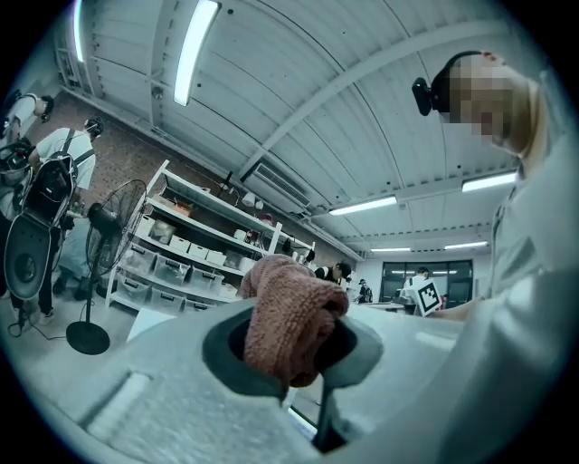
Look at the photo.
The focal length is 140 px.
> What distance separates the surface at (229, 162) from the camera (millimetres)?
2531 mm
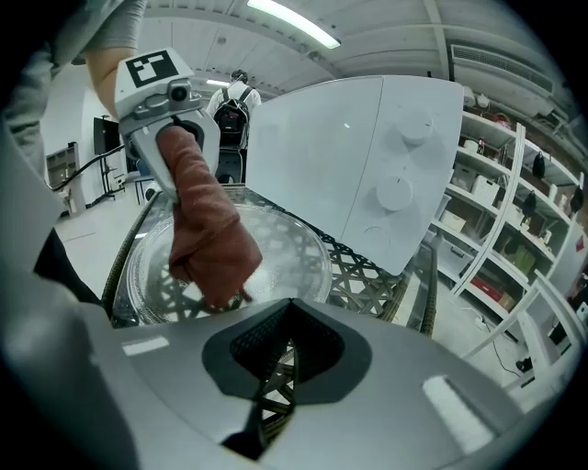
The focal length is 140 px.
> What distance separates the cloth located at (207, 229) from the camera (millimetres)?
90 mm
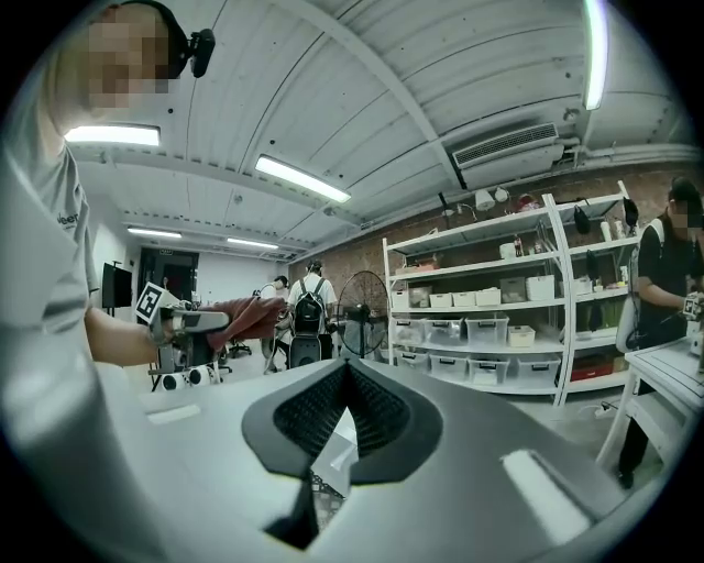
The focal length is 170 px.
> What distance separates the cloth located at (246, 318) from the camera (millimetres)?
236 mm
